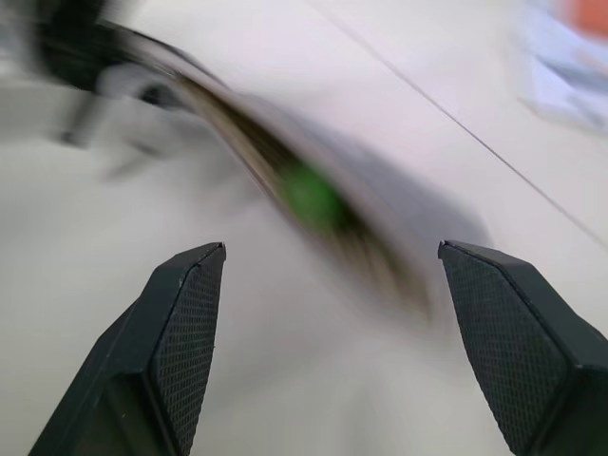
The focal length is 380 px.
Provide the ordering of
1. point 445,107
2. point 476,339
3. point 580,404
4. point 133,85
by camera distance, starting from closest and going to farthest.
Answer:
point 580,404 < point 476,339 < point 133,85 < point 445,107

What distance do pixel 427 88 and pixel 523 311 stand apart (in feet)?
1.060

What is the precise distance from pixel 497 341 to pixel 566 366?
1.7 cm

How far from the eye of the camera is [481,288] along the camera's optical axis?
3.22 inches

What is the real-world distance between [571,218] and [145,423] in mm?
318

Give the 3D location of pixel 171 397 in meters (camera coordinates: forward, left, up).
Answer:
(0.063, 0.021, -0.029)

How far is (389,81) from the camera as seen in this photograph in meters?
0.348

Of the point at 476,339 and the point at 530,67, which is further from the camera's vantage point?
the point at 530,67

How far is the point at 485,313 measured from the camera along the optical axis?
0.259 ft

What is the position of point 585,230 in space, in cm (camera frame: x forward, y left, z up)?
(27.2, -21.0, -0.2)

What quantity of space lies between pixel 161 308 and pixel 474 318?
6.7 cm

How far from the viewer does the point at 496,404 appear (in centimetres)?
7.4

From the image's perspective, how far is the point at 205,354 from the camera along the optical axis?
82 mm

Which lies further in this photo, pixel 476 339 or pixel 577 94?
pixel 577 94

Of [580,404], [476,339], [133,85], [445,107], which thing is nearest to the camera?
[580,404]

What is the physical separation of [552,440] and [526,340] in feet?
0.052

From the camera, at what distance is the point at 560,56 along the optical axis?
14.09 inches

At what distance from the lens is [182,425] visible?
0.067m

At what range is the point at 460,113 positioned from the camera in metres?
0.330

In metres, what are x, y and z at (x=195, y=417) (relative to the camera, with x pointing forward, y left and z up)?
(0.074, 0.021, -0.038)

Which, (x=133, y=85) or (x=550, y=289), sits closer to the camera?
(x=550, y=289)

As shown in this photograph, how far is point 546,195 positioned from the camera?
287 millimetres

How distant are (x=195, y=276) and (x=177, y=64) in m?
0.153
